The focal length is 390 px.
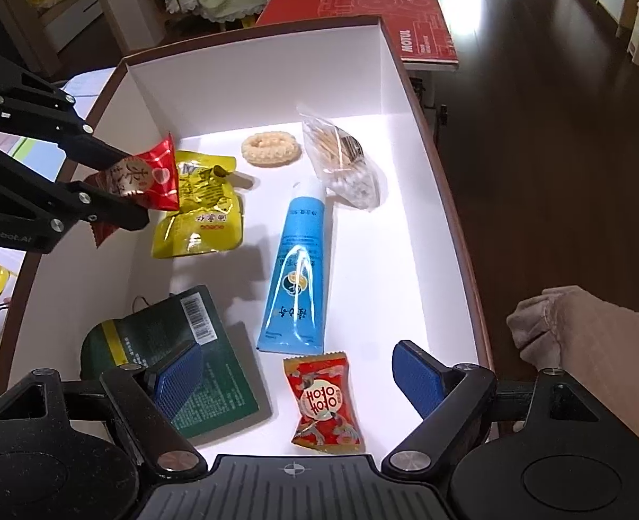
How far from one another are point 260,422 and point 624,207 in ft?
5.081

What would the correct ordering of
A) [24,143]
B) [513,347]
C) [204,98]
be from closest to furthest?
[204,98]
[24,143]
[513,347]

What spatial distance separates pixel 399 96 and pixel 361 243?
118 mm

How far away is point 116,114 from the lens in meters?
0.301

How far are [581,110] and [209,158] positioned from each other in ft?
6.013

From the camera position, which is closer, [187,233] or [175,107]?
[187,233]

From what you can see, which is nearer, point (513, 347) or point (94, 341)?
point (94, 341)

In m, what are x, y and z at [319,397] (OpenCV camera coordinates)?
(0.001, 0.085, 0.236)

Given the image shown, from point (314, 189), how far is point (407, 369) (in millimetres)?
212

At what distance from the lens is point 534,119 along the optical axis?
1434 millimetres

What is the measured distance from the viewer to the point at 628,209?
1.163 metres

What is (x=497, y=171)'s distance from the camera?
1304 mm

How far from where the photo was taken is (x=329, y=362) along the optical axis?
259mm

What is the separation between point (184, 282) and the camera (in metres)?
0.311

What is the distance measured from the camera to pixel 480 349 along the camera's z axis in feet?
0.487

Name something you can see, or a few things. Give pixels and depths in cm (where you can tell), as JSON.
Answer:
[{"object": "small red candy wrapper", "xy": [327, 407], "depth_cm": 23.2}, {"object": "yellow pouch", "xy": [197, 216], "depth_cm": 33.3}, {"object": "dark green packet", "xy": [200, 362]}, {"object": "blue tube", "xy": [298, 277], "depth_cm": 28.7}, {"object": "ring-shaped biscuit", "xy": [269, 147]}]

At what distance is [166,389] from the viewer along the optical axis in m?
0.094

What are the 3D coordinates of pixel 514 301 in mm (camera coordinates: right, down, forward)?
(567, 120, 1048)
